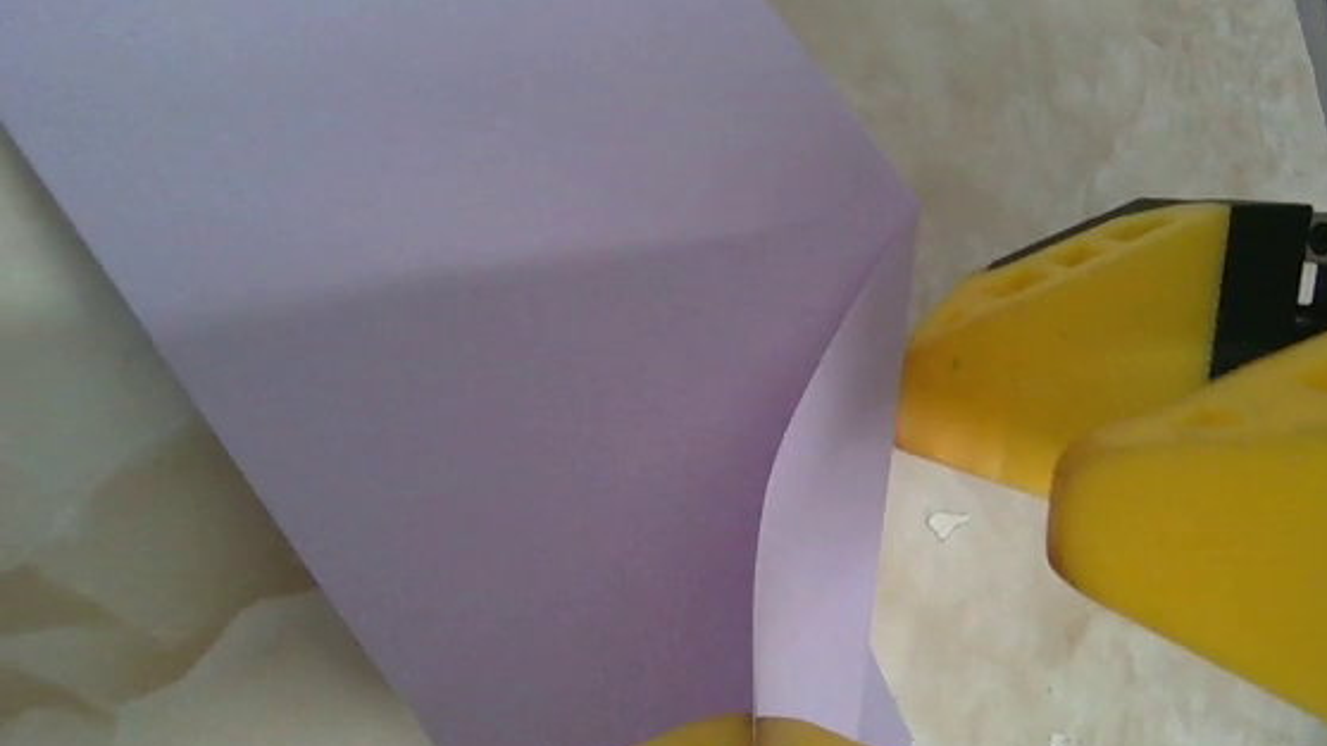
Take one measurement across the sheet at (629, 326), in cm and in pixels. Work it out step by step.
Real span ≈ 10.5 cm
Edge pixels: (144, 326), (906, 326)
Apparent span = 906 − 144 = 762 px
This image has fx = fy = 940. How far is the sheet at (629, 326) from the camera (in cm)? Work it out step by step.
Depth = focal length × real span ÷ apparent span = 940 × 10.5 ÷ 762 = 13.0 cm
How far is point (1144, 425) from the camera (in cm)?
9.3
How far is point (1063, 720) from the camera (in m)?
0.250
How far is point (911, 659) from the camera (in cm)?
21.0
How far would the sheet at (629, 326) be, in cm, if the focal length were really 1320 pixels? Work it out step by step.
Depth = focal length × real span ÷ apparent span = 1320 × 10.5 ÷ 762 = 18.2 cm
